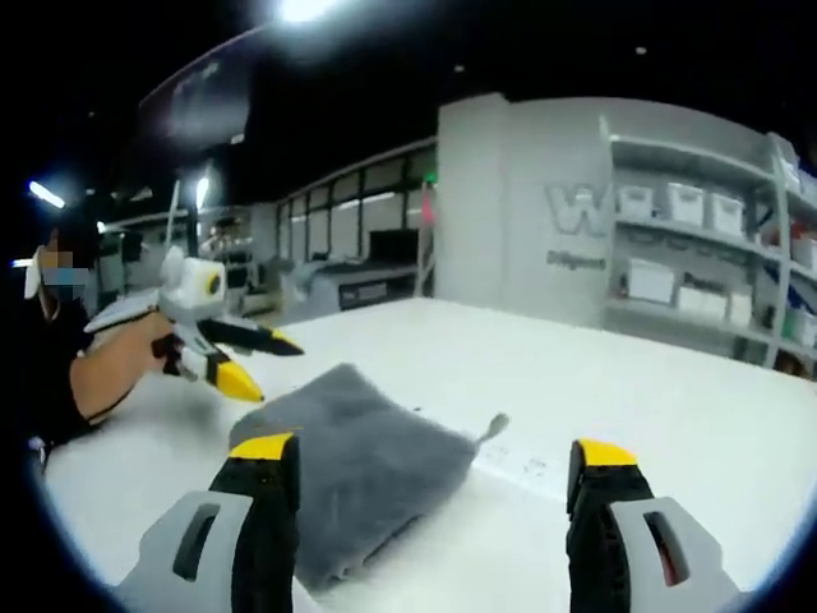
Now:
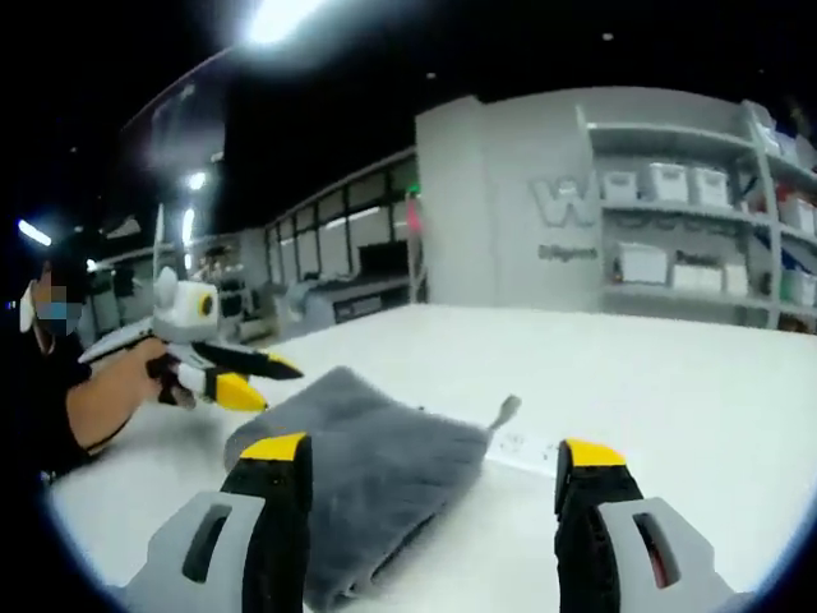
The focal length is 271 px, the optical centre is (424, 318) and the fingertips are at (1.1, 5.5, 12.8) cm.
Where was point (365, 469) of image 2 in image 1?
[363, 468]
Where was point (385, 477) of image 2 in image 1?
[381, 477]
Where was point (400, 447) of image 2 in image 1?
[396, 450]
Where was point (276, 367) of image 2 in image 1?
[279, 344]
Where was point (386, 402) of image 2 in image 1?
[386, 404]
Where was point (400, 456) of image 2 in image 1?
[396, 458]
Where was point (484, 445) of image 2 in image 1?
[472, 454]
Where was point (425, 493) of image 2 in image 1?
[416, 494]
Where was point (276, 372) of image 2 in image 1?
[279, 348]
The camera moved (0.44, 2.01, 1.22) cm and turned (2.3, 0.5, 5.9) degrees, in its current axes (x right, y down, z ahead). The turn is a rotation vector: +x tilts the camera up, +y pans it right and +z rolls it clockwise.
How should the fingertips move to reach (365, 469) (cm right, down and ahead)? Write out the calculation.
Same point in image 1: (363, 468)
Lens distortion: too large to triangulate
Depth ≈ 15.2 cm
Right of the camera ≈ -3.8 cm
Down from the camera ≈ 9.7 cm
From the fingertips = (right, down, depth) - fingertips = (-3.8, 9.7, 15.2) - (1.1, 5.5, 12.8) = (-4.9, 4.2, 2.4) cm
Is that point where the fingertips would close? no
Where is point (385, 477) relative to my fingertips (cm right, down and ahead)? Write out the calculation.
Same point in image 1: (381, 477)
Lens distortion: too large to triangulate
Depth ≈ 14.4 cm
Right of the camera ≈ -2.4 cm
Down from the camera ≈ 9.7 cm
From the fingertips = (right, down, depth) - fingertips = (-2.4, 9.7, 14.4) - (1.1, 5.5, 12.8) = (-3.5, 4.2, 1.6) cm
Is that point where the fingertips would close? no
